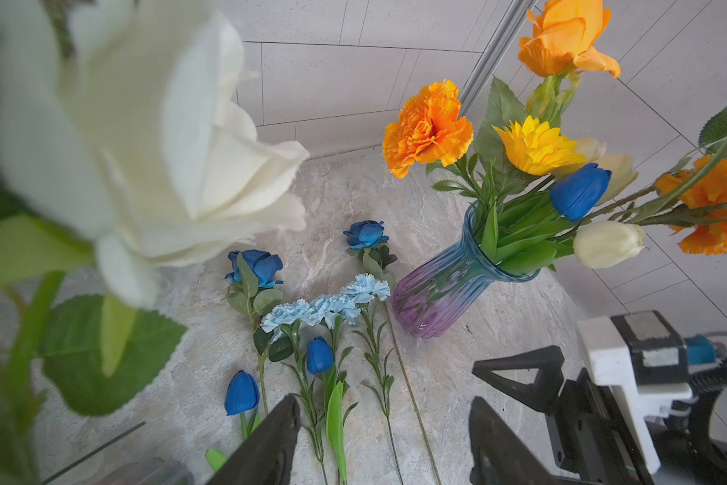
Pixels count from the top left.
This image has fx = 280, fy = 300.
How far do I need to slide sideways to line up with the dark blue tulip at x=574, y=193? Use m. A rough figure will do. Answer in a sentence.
Lining my fingers up with the dark blue tulip at x=574, y=193 takes a sideways move of 0.15 m to the right.
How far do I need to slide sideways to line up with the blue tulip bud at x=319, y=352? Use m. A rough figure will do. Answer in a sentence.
Lining my fingers up with the blue tulip bud at x=319, y=352 takes a sideways move of 0.09 m to the left.
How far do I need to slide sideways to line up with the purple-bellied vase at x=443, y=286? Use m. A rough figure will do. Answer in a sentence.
Lining my fingers up with the purple-bellied vase at x=443, y=286 takes a sideways move of 0.07 m to the right.
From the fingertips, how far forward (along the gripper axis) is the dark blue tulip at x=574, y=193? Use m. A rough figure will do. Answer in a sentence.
For the fingertips to be even with the dark blue tulip at x=574, y=193, the arm must advance 0.16 m.
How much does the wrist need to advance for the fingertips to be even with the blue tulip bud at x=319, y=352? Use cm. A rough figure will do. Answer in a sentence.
The approach depth from the fingertips to the blue tulip bud at x=319, y=352 is about 19 cm.
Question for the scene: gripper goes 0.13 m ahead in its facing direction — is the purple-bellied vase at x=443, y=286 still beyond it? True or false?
True
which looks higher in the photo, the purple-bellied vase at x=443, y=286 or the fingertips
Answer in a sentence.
In the photo, the purple-bellied vase at x=443, y=286 appears higher than the fingertips.
